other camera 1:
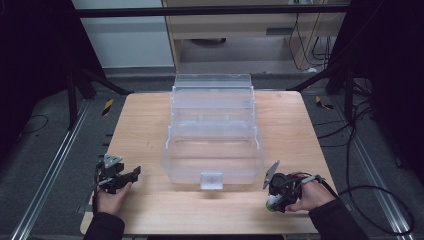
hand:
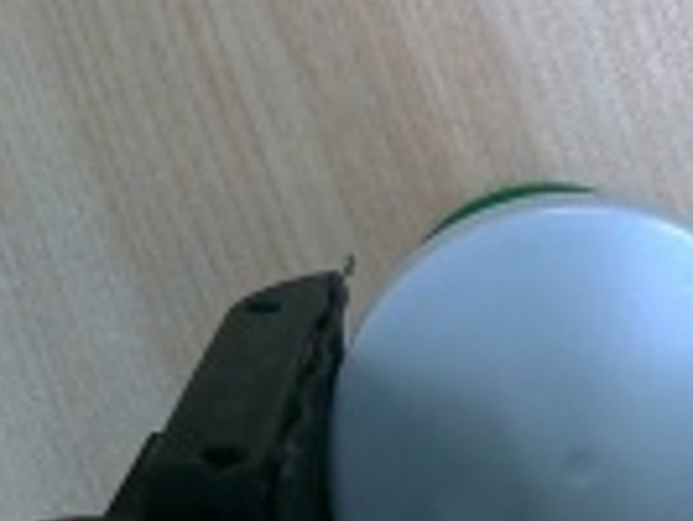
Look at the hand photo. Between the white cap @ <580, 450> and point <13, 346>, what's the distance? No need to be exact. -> 9 centimetres
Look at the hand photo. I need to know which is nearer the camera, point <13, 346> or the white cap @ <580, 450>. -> the white cap @ <580, 450>
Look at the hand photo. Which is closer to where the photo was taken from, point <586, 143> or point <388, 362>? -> point <388, 362>
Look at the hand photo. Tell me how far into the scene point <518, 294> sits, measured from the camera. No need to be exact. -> 8 centimetres
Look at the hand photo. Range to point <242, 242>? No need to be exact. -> 14 centimetres
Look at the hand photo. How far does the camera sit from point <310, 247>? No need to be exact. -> 14 centimetres
